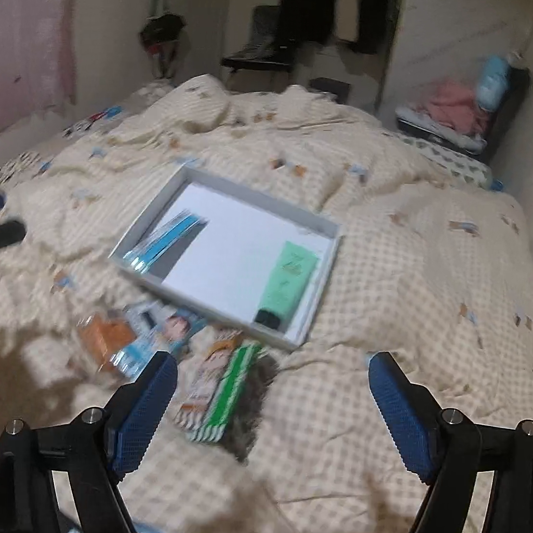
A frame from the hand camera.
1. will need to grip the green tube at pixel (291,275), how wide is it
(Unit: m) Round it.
approximately 0.05 m
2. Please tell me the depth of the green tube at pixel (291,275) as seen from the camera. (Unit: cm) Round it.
approximately 39 cm
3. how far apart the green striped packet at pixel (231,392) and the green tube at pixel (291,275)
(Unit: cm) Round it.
approximately 18 cm
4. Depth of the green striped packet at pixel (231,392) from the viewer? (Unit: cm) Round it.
approximately 28 cm
